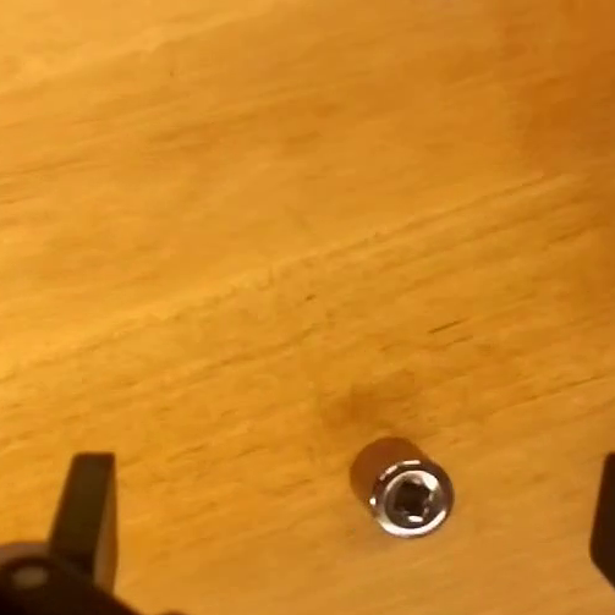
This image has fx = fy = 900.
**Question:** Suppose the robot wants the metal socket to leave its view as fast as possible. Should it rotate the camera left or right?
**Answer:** Left.

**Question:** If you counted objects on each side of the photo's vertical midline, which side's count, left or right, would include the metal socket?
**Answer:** Right.

